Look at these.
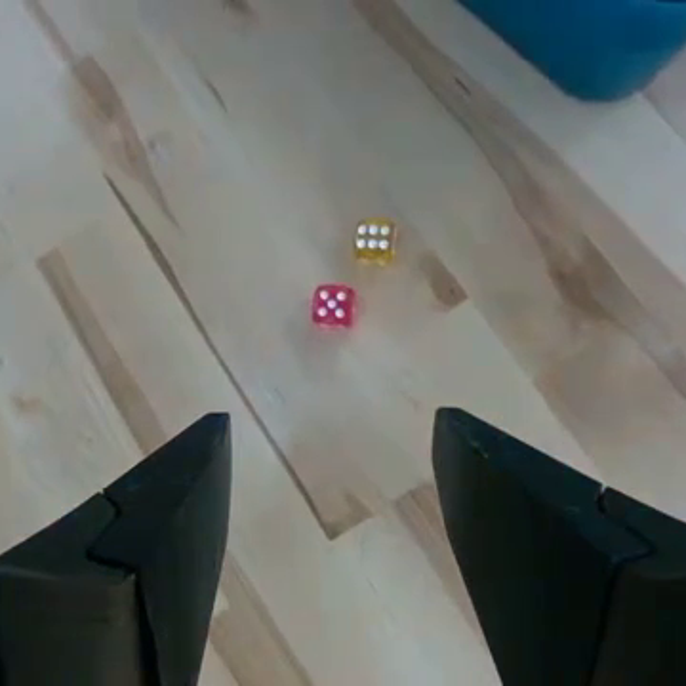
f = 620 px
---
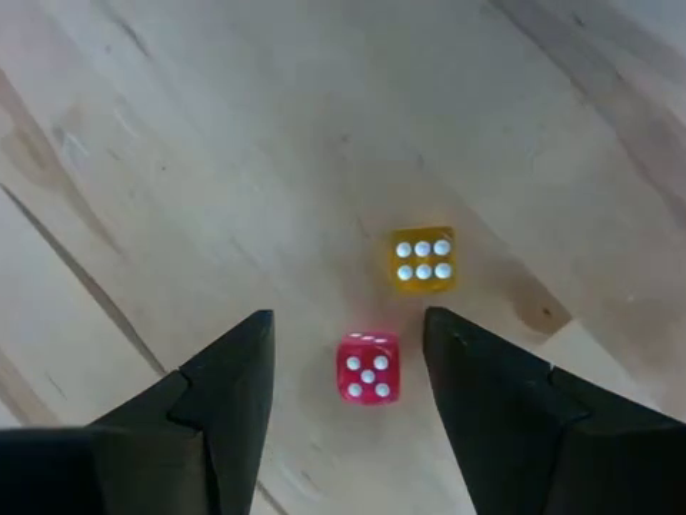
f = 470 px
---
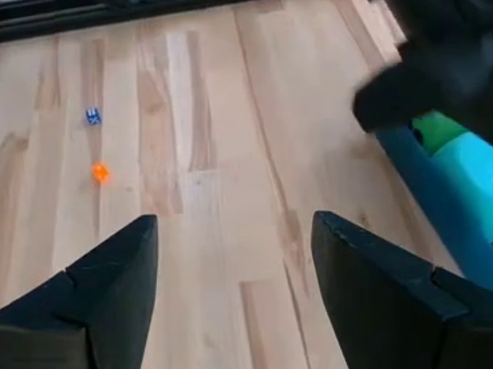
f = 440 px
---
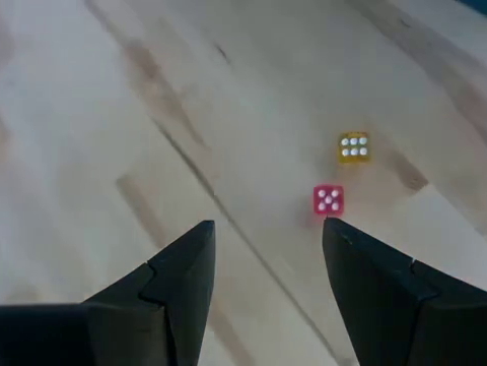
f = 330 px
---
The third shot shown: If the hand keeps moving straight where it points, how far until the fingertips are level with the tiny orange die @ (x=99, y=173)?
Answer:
34.9 centimeters
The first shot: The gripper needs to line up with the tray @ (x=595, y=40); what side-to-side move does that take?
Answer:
right 7.9 centimeters
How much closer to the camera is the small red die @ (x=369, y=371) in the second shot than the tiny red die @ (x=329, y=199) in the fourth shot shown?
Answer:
5.2 centimeters
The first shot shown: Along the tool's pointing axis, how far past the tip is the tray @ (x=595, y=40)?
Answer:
10.3 centimeters
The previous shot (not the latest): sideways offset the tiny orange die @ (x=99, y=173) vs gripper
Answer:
left 12.5 centimeters
